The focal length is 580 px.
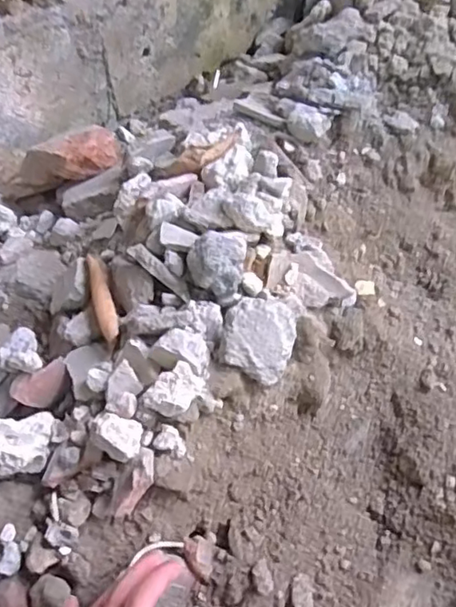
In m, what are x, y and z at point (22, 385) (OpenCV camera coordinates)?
(-0.189, 0.076, 0.538)

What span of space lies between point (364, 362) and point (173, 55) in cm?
51.7

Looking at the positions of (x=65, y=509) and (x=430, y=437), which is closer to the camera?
(x=65, y=509)

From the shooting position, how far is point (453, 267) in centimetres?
65.3

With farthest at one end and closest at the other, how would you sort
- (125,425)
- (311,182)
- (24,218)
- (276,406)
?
(24,218)
(311,182)
(276,406)
(125,425)

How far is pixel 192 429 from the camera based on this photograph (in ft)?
1.689

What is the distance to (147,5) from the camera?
746 mm

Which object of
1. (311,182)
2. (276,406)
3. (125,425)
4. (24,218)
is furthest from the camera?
(24,218)

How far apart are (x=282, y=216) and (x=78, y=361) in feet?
0.759

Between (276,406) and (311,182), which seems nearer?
(276,406)

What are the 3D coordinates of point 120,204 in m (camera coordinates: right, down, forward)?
(-0.110, -0.101, 0.598)

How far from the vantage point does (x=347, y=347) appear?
0.557 metres

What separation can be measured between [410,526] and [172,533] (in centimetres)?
22.8

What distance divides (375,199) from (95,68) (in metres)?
0.394

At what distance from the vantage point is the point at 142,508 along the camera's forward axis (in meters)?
0.510

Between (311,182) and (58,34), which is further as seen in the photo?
(58,34)

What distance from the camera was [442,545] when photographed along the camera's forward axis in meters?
0.543

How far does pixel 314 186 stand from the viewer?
60.2cm

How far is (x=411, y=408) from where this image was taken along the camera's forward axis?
57.8 centimetres

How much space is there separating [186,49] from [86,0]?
18.0 centimetres

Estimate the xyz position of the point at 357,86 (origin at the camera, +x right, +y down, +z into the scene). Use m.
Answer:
(0.149, -0.250, 0.674)

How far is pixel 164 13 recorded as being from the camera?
2.523ft

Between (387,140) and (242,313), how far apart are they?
27.9cm
